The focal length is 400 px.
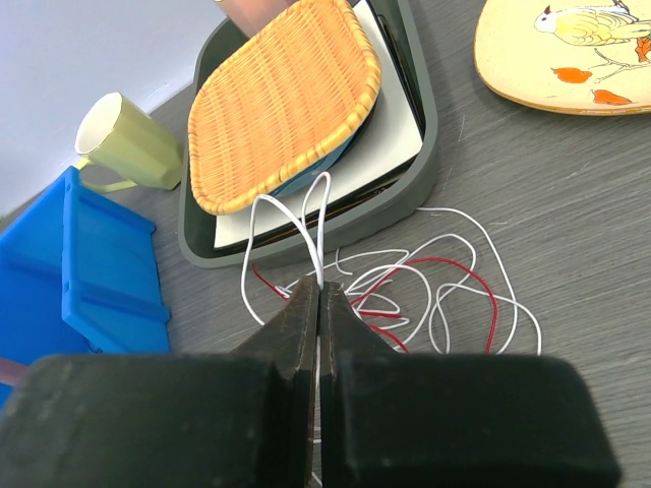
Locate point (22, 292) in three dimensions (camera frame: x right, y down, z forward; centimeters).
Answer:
(-35.4, 5.7, 45.8)

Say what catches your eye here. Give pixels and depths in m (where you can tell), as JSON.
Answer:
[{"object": "tray", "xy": [427, 153], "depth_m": 0.263}, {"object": "white cable", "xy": [319, 268]}]

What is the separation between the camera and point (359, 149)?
1.111 feet

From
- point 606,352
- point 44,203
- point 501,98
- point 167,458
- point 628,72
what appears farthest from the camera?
point 44,203

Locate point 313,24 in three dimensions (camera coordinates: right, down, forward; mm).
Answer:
(-12, -205, 371)

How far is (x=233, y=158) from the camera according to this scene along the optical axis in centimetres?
37.0

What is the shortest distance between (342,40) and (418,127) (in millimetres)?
103

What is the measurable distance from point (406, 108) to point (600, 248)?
177 millimetres

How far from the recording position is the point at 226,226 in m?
0.377

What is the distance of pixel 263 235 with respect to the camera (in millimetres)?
357

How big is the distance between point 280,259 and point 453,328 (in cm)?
14.9

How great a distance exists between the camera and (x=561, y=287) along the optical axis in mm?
252

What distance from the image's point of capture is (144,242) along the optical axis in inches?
19.00

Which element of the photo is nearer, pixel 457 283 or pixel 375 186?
pixel 457 283

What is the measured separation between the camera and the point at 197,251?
1.177 feet

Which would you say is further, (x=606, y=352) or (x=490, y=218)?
(x=490, y=218)

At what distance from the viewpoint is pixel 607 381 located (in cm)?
22.3

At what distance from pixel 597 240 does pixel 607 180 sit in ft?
0.142
